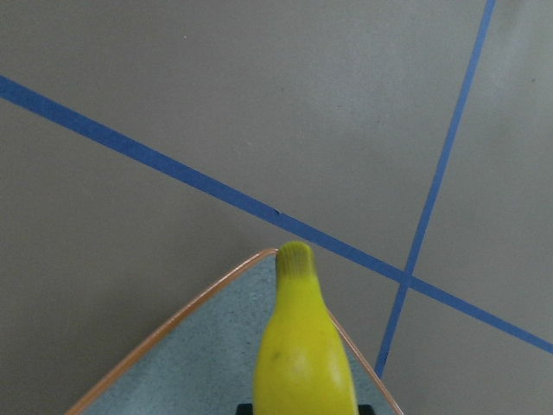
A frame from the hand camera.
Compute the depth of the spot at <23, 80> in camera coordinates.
20.2 cm
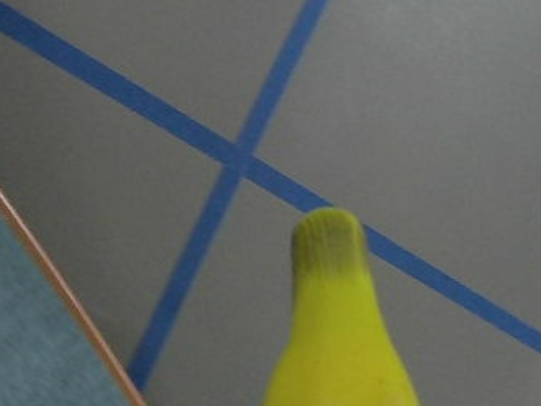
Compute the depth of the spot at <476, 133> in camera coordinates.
38.8 cm
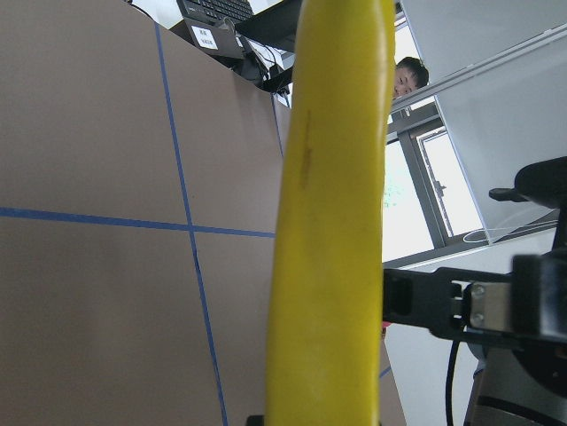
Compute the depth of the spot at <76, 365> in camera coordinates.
44.5 cm
